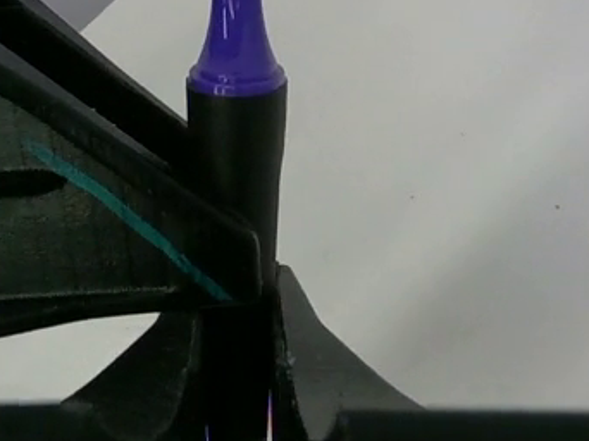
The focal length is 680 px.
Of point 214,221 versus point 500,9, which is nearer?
point 214,221

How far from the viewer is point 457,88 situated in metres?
0.415

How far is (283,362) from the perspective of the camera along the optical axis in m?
0.095

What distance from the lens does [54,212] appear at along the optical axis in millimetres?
102

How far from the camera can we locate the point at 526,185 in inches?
14.74

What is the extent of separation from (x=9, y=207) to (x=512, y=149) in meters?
0.332

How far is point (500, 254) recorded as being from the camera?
362 mm

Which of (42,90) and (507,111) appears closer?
(42,90)

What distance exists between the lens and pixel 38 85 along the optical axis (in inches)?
3.72

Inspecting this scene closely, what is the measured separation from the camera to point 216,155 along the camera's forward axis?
0.106 metres

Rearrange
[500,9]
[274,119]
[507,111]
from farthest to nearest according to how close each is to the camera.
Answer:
[500,9]
[507,111]
[274,119]

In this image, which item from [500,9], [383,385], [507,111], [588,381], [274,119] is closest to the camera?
[383,385]

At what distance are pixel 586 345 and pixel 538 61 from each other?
171 mm

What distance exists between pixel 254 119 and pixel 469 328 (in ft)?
0.898

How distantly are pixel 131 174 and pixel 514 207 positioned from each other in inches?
12.00

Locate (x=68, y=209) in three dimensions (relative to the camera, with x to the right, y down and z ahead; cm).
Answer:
(-3.5, -0.2, 10.3)

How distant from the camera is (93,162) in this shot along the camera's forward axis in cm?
10.0

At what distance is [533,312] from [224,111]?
0.922 ft

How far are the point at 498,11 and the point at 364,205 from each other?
15.6 centimetres

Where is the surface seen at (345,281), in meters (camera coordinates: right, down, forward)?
(0.028, 0.034, 0.383)

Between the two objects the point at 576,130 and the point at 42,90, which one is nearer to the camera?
the point at 42,90

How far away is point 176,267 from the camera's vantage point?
109mm

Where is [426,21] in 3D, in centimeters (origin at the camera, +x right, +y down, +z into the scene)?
(8.6, -13.1, 44.4)
